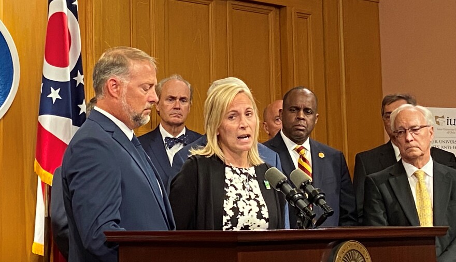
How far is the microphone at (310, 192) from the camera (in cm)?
235.4
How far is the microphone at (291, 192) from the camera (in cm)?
235.7
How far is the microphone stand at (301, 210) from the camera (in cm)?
230.7
